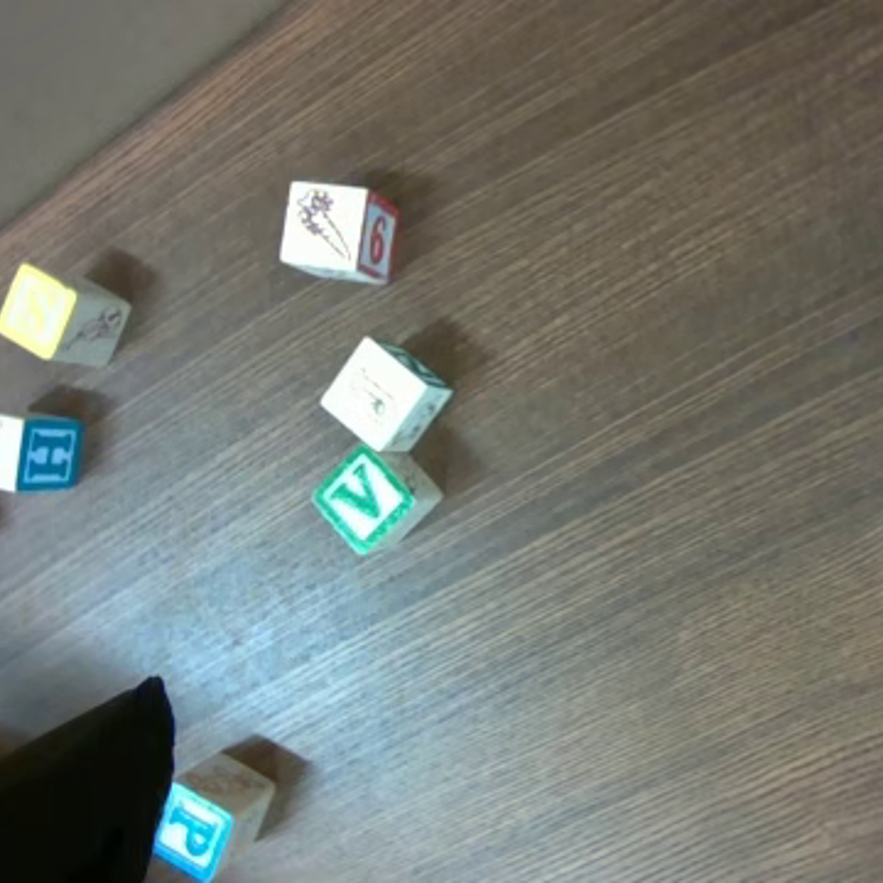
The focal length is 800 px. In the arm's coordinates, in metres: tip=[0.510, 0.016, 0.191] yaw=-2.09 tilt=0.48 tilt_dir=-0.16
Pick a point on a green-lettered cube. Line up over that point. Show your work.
Green-lettered cube: at (376, 494)
Spot straight below the gripper: (657, 547)
Gap right in the picture ≈ -0.096 m
Gap up in the picture ≈ 0.019 m
Picture right, in the arm's axes = (cos(yaw), sin(yaw)) = (cos(-2.09), sin(-2.09)) = (-0.496, -0.868)
Picture up, in the arm's axes = (-sin(yaw), cos(yaw)) = (0.868, -0.496)
Move = gap right × picture right + gap up × picture up = -0.096 × (-0.496, -0.868) + 0.019 × (0.868, -0.496) = (0.064, 0.074) m
New position = tip + move = (0.510, 0.016) + (0.064, 0.074) = (0.574, 0.090) m
Length of the move = √(0.064² + 0.074²) = 0.098 m
Already lined up (within 0.02 m)? 0.098 ≥ 0.02, so no
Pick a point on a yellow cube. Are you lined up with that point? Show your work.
Yellow cube: at (64, 317)
Spot straight below the gripper: (657, 547)
Gap right in the picture ≈ -0.225 m
Gap up in the picture ≈ 0.084 m
Picture right, in the arm's axes = (cos(yaw), sin(yaw)) = (cos(-2.09), sin(-2.09)) = (-0.496, -0.868)
Picture up, in the arm's axes = (-sin(yaw), cos(yaw)) = (0.868, -0.496)
Move = gap right × picture right + gap up × picture up = -0.225 × (-0.496, -0.868) + 0.084 × (0.868, -0.496) = (0.185, 0.154) m
New position = tip + move = (0.510, 0.016) + (0.185, 0.154) = (0.695, 0.170) m
Length of the move = √(0.185² + 0.154²) = 0.241 m
Lined up (within 0.02 m)? 0.241 ≥ 0.02, so no
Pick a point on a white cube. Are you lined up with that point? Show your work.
White cube: at (337, 234)
Spot straight below the gripper: (657, 547)
Gap right in the picture ≈ -0.111 m
Gap up in the picture ≈ 0.111 m
Picture right, in the arm's axes = (cos(yaw), sin(yaw)) = (cos(-2.09), sin(-2.09)) = (-0.496, -0.868)
Picture up, in the arm's axes = (-sin(yaw), cos(yaw)) = (0.868, -0.496)
Move = gap right × picture right + gap up × picture up = -0.111 × (-0.496, -0.868) + 0.111 × (0.868, -0.496) = (0.151, 0.041) m
New position = tip + move = (0.510, 0.016) + (0.151, 0.041) = (0.661, 0.057) m
Length of the move = √(0.151² + 0.041²) = 0.156 m
Lined up (within 0.02 m)? 0.156 ≥ 0.02, so no
